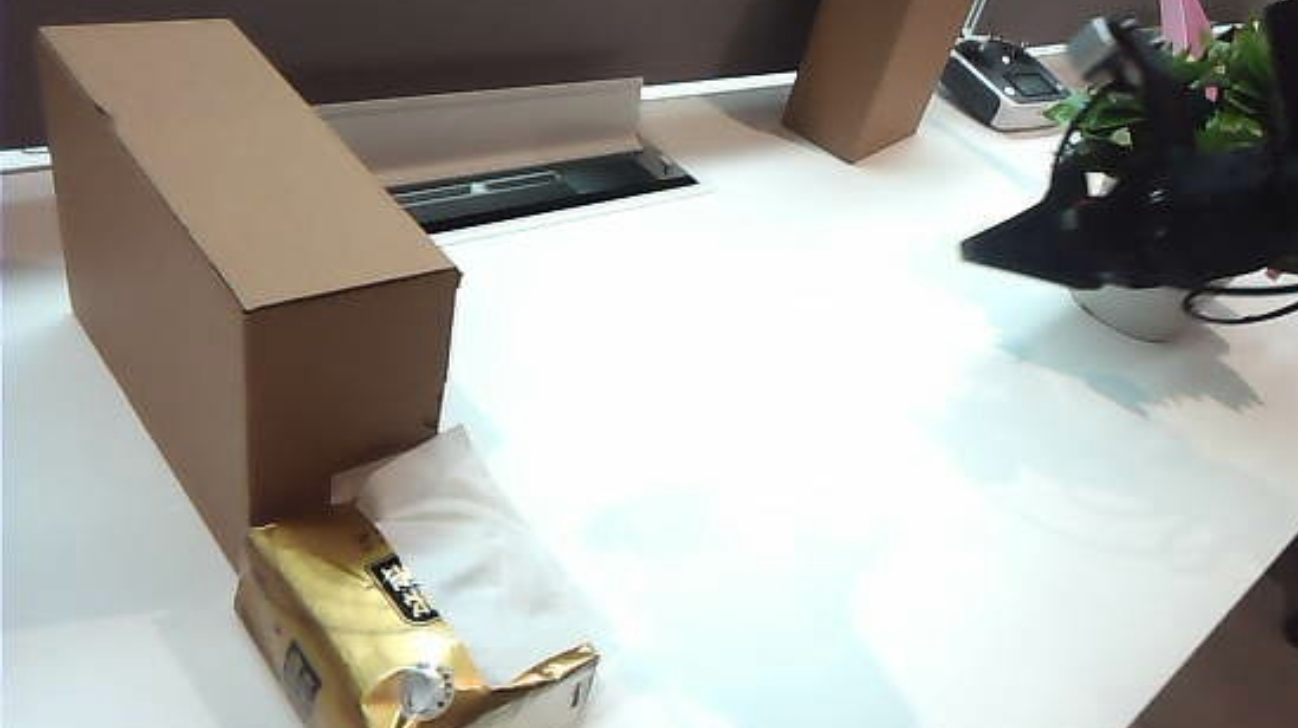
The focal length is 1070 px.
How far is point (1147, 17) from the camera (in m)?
1.71
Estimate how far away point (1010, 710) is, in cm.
60.4
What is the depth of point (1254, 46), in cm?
90.1
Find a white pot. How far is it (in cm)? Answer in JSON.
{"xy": [1147, 315], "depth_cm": 99.6}
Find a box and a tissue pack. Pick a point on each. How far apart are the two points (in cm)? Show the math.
Box: pixel (265, 306), depth ≈ 41.2 cm
Tissue pack: pixel (403, 712), depth ≈ 42.5 cm
Gap across the image ≈ 16.7 cm
Depth gap = 42.5 − 41.2 = 1.3 cm
Distance = √(gap across the image² + depth gap²) = √(16.7² + 1.3²) = 16.8 cm
